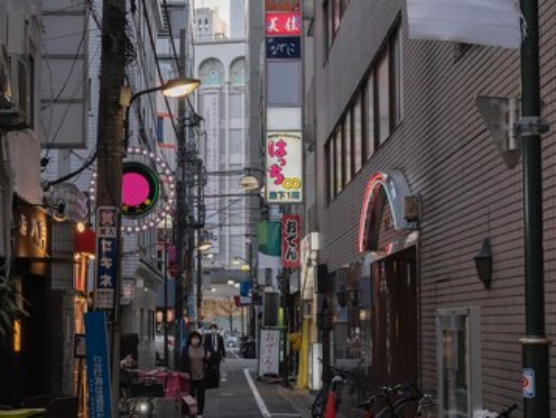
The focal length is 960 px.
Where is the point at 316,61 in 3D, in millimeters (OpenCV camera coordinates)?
(1252, -4764, 31315)

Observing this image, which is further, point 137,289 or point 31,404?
point 137,289

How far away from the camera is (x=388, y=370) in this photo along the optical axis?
54.0ft

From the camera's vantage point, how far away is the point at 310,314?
103ft

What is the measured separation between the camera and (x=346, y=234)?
22.7 m

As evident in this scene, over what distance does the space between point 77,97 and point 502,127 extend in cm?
1335

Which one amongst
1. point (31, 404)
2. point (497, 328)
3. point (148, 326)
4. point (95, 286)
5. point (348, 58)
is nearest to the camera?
point (497, 328)

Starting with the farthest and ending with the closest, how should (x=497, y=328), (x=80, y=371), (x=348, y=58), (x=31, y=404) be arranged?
1. (x=348, y=58)
2. (x=80, y=371)
3. (x=31, y=404)
4. (x=497, y=328)

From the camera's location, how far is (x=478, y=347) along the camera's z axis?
8.37 m

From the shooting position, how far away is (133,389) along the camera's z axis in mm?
16122

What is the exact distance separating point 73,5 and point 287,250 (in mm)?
16373

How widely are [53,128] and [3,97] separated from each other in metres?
6.32

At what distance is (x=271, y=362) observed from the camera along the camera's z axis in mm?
34476

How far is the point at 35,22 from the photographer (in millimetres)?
16413

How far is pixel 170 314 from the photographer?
63315mm

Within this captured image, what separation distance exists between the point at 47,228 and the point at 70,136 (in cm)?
190

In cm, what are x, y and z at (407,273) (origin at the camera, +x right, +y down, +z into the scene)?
(216, 109, 1613)

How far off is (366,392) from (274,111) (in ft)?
58.0

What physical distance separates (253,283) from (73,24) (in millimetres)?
51473

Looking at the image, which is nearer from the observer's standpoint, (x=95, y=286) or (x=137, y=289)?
(x=95, y=286)

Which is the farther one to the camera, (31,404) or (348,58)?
(348,58)

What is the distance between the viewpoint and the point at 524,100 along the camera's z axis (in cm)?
597

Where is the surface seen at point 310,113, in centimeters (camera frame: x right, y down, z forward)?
(116, -343, 3456)
